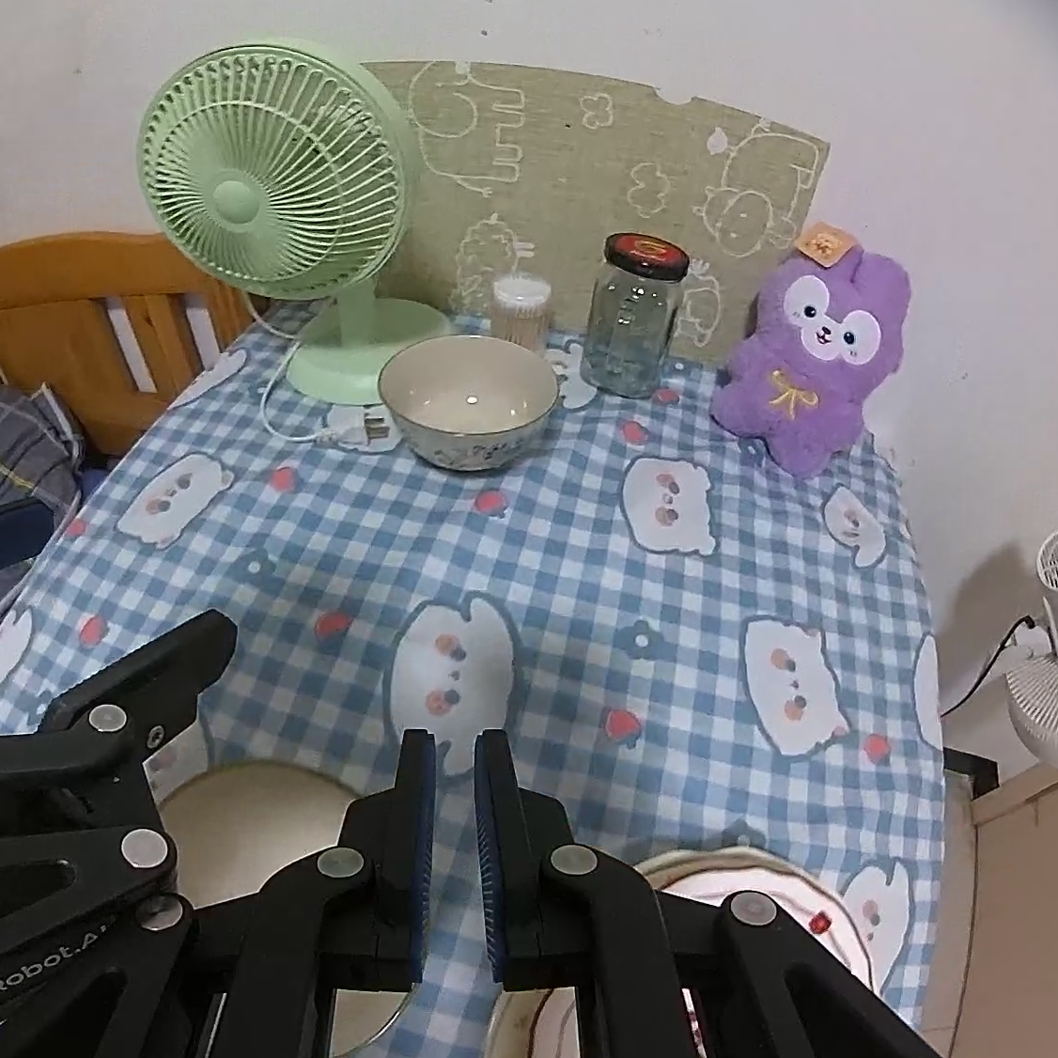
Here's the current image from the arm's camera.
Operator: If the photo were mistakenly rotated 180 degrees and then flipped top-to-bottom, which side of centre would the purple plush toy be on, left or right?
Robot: left
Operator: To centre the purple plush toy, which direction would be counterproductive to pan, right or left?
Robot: left
